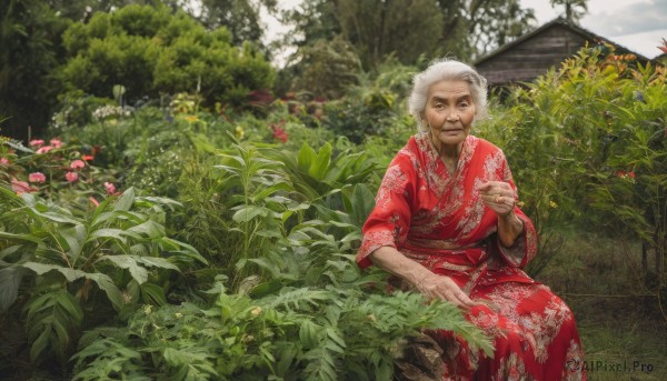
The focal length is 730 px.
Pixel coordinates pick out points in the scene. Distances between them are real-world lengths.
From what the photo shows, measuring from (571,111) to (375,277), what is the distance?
5.94ft

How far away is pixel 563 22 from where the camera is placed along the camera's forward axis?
16.5 m

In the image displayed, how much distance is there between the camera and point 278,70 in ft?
83.2

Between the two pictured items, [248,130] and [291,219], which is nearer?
[291,219]

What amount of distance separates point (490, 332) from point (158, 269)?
143 cm

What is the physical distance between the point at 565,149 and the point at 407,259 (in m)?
1.73

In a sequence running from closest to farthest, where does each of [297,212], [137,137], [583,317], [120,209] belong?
[120,209] → [297,212] → [583,317] → [137,137]

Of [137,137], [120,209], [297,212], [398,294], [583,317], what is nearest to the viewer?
[398,294]

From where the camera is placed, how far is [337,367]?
254 centimetres

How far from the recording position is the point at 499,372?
8.91 feet

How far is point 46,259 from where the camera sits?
112 inches

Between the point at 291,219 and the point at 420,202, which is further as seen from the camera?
the point at 291,219

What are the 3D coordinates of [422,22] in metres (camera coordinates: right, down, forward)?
(2.84, -5.32, 23.05)

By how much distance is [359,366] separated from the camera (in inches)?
101

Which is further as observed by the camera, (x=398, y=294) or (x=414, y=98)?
(x=414, y=98)

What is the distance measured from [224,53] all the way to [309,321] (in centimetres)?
1002

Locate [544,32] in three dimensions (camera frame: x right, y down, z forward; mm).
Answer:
(4916, -3684, 16969)

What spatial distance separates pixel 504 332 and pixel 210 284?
1.24 meters

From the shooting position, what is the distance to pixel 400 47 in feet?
76.3

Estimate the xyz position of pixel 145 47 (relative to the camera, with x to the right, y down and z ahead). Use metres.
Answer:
(-3.06, -2.33, 11.82)

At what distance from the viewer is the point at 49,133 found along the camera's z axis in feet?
29.4

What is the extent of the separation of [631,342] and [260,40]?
1086 inches

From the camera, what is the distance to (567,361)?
3031 millimetres
